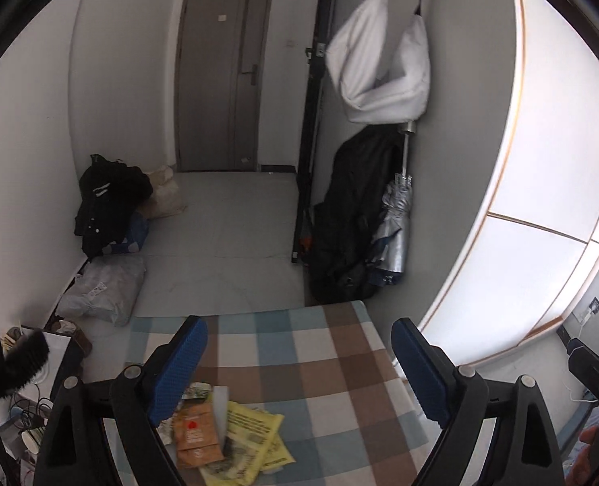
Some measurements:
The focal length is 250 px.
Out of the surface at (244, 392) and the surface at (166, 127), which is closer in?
The surface at (244, 392)
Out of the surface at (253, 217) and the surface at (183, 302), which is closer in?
The surface at (183, 302)
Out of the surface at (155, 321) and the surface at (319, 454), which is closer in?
The surface at (319, 454)
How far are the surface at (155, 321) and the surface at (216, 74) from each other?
2322mm
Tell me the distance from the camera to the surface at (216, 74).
1841mm
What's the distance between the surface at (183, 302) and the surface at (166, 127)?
1920mm
